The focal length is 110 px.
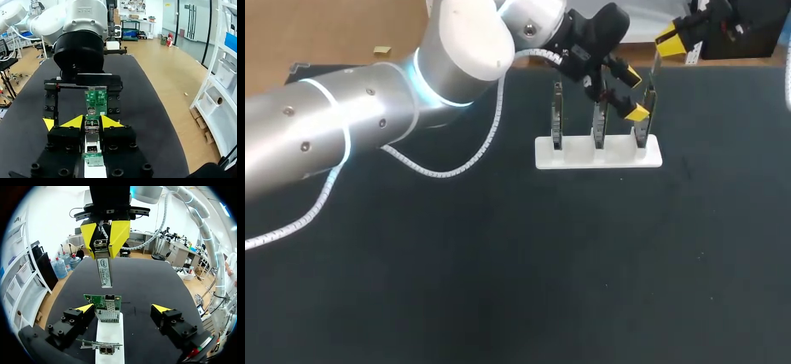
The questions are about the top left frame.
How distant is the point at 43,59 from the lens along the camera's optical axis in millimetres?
2377

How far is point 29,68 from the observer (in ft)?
6.590

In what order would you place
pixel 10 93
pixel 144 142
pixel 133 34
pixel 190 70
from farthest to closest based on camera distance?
pixel 133 34 → pixel 190 70 → pixel 10 93 → pixel 144 142

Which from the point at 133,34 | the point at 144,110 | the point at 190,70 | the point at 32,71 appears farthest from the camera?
the point at 133,34

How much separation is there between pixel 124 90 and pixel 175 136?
29.2 centimetres

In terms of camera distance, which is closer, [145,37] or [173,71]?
[173,71]

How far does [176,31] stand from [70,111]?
445.8 cm

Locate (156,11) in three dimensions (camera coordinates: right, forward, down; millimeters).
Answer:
(1680, 3499, -2930)

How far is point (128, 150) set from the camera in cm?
7.1

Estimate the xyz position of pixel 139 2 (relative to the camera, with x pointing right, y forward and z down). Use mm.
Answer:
(949, 3153, -3078)

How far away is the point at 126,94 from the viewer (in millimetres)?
480

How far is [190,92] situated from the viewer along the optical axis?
1648 millimetres

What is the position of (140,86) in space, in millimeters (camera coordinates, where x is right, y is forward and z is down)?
(108, 529, -12)

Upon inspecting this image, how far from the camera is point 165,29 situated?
3.933 metres

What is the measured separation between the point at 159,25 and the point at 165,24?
0.299 meters

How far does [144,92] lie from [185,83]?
1.765 metres

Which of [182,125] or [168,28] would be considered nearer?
[182,125]

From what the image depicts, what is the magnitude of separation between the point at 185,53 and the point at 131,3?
2.538 metres

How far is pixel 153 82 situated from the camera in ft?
5.956

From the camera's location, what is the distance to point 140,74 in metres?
0.613

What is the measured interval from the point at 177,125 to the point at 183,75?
4.134 ft

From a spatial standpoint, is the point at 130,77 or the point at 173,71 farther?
the point at 173,71

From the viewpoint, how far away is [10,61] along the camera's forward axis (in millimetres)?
1249
